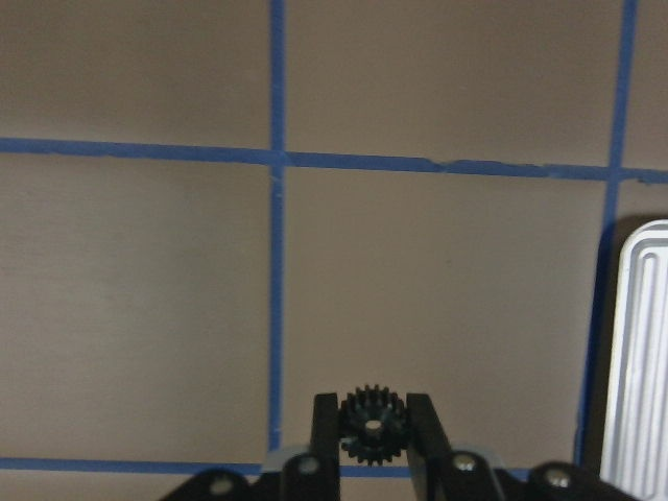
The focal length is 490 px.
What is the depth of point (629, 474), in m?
0.385
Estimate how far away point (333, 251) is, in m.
0.350
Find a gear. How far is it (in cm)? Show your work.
Pixel: (372, 414)
Edge pixels: (370, 387), (377, 463)
Apparent size = sqrt((377 - 370)^2 + (463 - 387)^2) = 76 px
True size ≈ 2.2 cm
Distance = focal length * true size / apparent size = 490 * 2.2 / 76 = 14.2 cm
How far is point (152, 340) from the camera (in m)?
0.358
